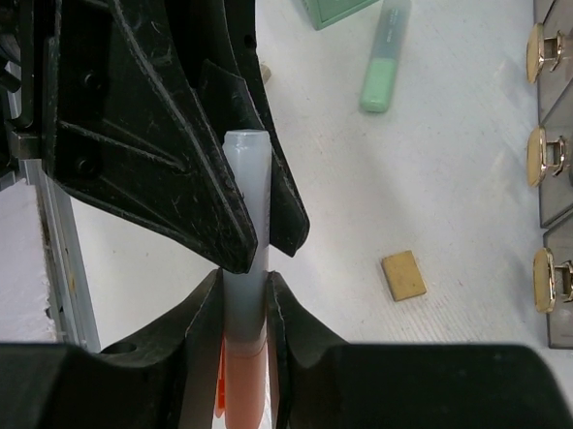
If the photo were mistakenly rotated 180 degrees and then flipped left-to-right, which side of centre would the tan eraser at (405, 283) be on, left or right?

Right.

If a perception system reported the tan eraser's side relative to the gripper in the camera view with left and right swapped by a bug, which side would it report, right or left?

Left.

